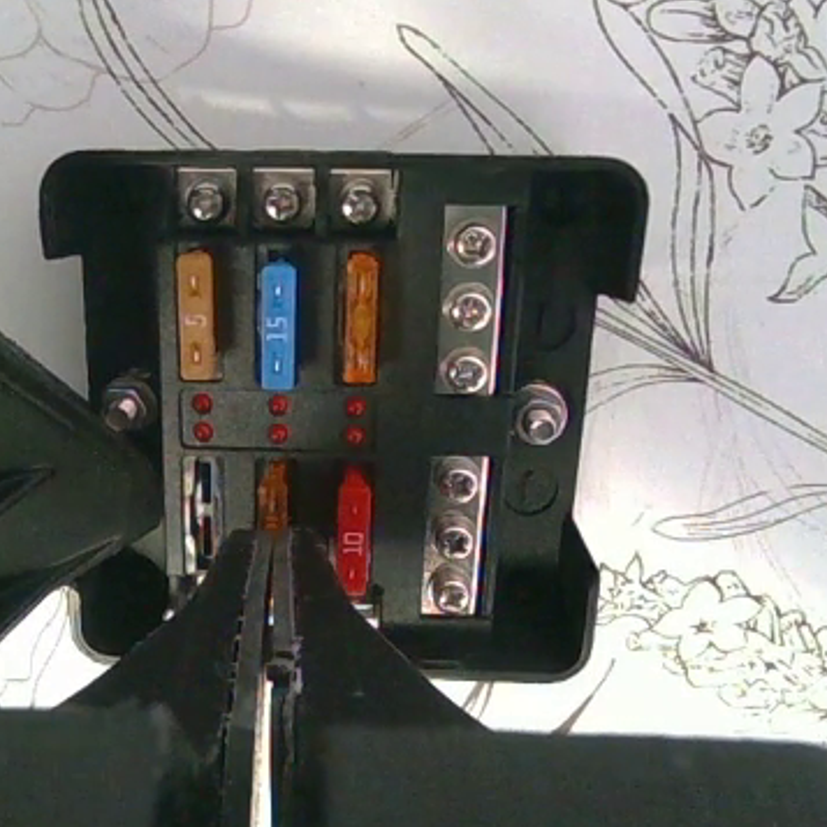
The fuse box at (332, 418) on the left side of the tool? no
How much more forward travel do the fingers need to be level with the small orange fuse at (274, 494), in cm? 1
